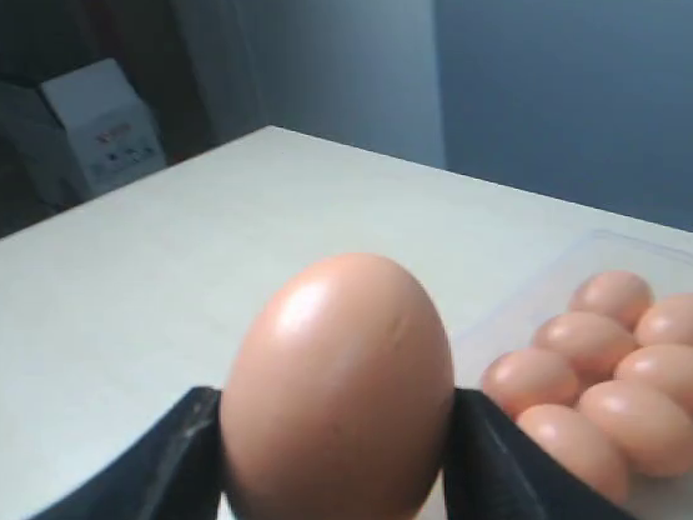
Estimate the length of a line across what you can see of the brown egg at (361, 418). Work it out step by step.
Real size ≈ 3.9 cm
Endpoints: (224, 391), (446, 435)
Apparent size = √((446 − 224)² + (435 − 391)²) = 226 px
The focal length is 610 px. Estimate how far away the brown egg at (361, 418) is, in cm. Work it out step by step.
Distance = focal length × real size ÷ apparent size = 610 × 3.9 ÷ 226 = 10.5 cm
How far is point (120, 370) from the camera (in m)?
0.475
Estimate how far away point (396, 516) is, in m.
0.103
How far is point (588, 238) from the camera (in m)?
0.434
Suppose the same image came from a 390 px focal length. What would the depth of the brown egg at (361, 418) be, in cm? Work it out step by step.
Distance = focal length × real size ÷ apparent size = 390 × 3.9 ÷ 226 = 6.7 cm
